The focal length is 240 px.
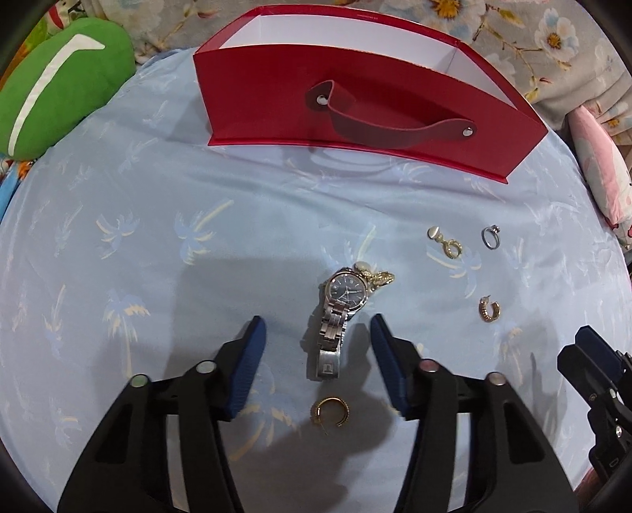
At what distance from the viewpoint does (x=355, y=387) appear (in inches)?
4.54

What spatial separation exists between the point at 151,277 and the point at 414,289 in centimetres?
16.9

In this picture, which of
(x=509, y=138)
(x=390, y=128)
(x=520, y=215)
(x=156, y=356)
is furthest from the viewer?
(x=520, y=215)

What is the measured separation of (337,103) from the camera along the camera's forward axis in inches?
5.56

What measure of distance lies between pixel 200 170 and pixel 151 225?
60 mm

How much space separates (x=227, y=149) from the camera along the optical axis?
187mm

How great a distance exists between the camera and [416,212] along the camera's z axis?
17.3 cm

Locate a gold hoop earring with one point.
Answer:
[330, 410]

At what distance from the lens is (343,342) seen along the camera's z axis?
0.13 meters

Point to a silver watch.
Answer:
(340, 311)

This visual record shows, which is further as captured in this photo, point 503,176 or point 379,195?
point 503,176

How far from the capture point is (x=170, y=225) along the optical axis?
0.489 feet

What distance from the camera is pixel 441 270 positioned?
152 millimetres

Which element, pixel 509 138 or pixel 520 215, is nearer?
pixel 509 138

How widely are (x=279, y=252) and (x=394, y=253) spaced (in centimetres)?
7.4

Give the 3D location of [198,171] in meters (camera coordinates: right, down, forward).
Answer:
(-0.096, -0.068, 0.173)

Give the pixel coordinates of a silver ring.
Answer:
(491, 236)

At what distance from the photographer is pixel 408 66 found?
12.1cm

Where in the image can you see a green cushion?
[51, 91]

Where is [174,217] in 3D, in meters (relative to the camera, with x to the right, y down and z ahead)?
(-0.101, -0.028, 0.153)

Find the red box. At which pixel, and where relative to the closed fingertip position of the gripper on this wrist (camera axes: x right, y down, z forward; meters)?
(355, 98), offset (0.030, -0.153, 0.023)

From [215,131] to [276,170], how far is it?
0.07 meters
